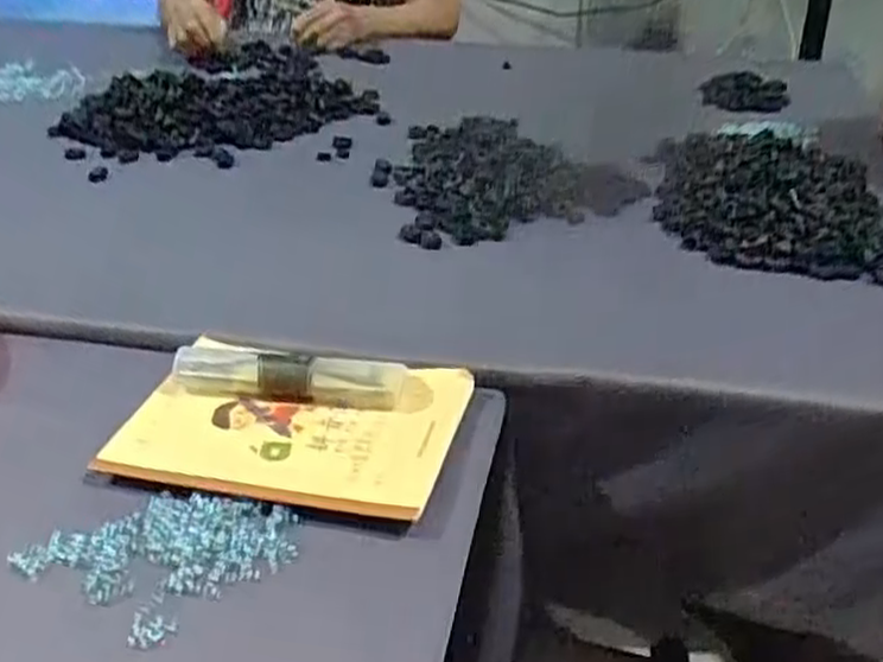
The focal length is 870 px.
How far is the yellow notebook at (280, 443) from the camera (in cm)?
55.5
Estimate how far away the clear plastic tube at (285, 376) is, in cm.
57.5
